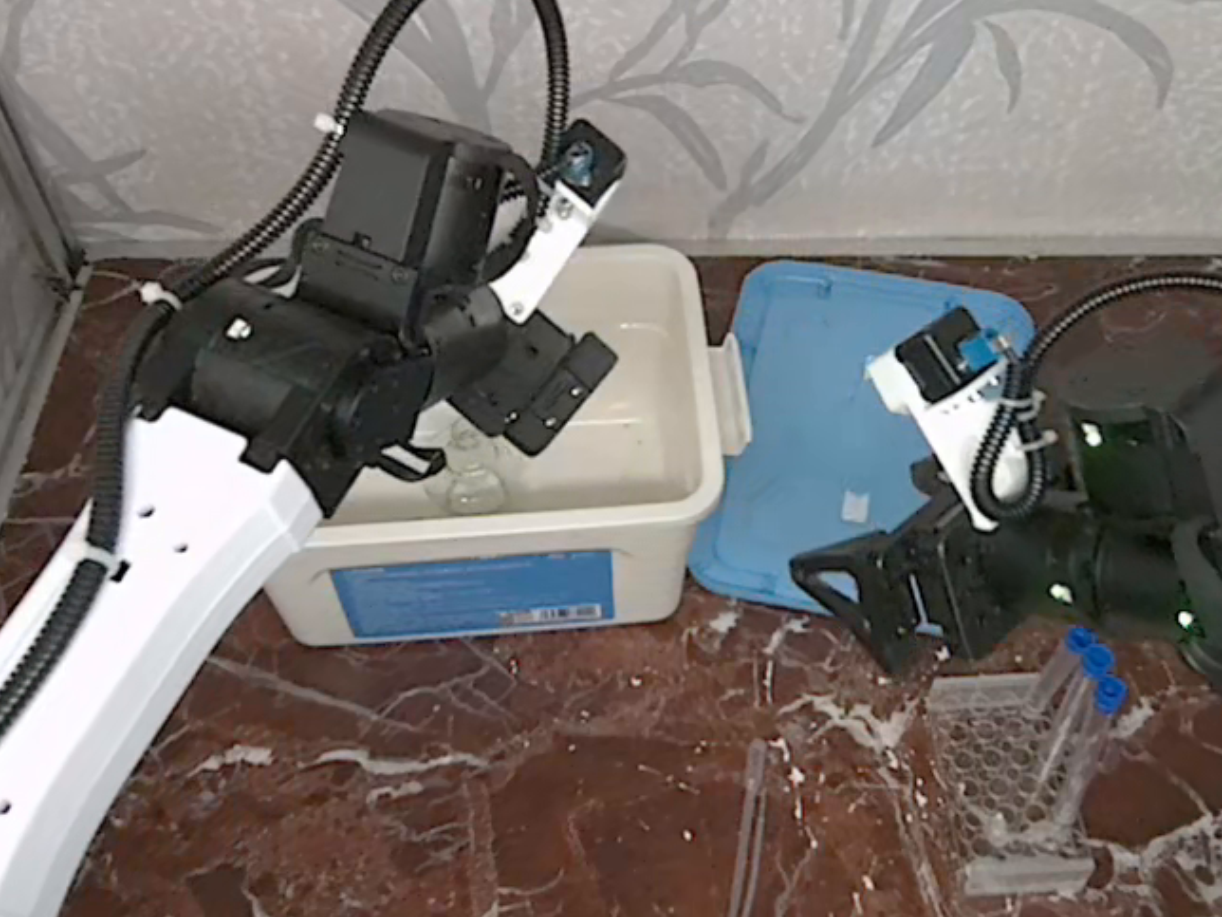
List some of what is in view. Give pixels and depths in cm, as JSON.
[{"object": "clear plastic test tube rack", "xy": [1023, 813], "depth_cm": 89.4}]
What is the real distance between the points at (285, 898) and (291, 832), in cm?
4.5
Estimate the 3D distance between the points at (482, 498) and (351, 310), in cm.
50.4
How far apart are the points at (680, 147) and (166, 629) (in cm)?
81.5
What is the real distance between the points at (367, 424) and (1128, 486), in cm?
28.9
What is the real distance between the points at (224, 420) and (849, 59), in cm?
77.1
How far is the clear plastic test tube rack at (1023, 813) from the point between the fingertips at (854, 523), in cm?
30.4
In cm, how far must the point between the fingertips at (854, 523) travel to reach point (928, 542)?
10.7
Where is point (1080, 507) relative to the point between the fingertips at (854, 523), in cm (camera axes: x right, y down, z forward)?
8.1, -1.9, -11.5
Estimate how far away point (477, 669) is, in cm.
98.0
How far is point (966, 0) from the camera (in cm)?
109.6
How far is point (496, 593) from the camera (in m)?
0.934
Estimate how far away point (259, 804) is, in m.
0.920
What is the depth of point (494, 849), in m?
0.900
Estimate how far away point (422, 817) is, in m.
0.915
